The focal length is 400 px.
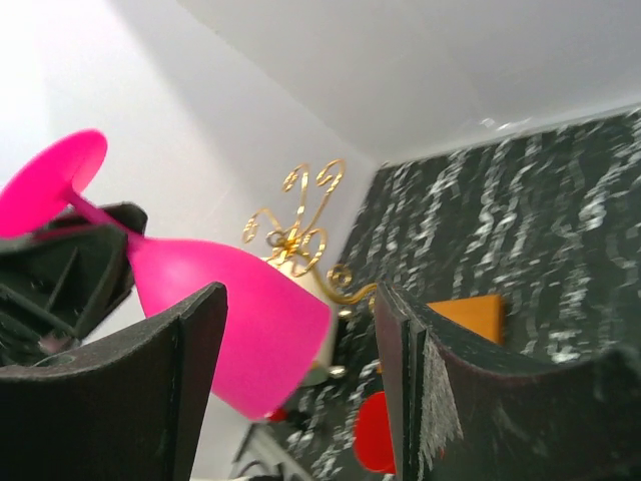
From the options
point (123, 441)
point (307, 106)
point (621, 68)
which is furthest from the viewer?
point (307, 106)

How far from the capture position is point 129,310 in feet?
2.57

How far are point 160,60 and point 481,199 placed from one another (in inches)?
27.31

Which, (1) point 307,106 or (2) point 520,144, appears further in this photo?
(1) point 307,106

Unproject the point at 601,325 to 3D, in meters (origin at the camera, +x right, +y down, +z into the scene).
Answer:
(0.337, 0.097, 0.468)

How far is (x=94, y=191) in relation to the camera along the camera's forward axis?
0.75 meters

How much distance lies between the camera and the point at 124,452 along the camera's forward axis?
0.07 metres

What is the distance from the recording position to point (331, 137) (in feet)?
3.35

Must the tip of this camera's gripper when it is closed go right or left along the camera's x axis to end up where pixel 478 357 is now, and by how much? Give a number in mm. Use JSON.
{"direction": "right", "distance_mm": 38}

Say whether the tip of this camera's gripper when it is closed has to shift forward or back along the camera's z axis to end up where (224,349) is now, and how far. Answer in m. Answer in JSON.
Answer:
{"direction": "forward", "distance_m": 0.050}

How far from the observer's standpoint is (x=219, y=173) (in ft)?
2.86

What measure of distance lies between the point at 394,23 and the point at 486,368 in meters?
0.72

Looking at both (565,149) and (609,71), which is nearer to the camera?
(609,71)

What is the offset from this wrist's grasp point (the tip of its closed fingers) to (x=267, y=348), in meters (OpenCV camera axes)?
(-0.019, 0.037, 0.053)

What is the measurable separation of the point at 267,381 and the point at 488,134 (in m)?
0.74

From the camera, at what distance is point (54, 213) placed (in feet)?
0.71

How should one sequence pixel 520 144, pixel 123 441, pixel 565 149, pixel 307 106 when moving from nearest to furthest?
pixel 123 441
pixel 565 149
pixel 520 144
pixel 307 106

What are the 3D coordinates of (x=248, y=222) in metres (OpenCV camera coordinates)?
(-0.166, -0.049, 0.904)

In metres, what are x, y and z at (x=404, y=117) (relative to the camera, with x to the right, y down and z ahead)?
(0.183, -0.279, 0.867)

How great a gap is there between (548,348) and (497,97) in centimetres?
44.8

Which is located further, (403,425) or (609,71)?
(609,71)

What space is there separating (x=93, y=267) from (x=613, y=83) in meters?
0.71

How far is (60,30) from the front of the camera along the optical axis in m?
0.71

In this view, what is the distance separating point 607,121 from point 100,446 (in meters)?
0.74

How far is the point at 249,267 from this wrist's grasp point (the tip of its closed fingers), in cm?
7.5

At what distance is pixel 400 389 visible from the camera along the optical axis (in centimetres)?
10.7

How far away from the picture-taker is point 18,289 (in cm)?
22.9
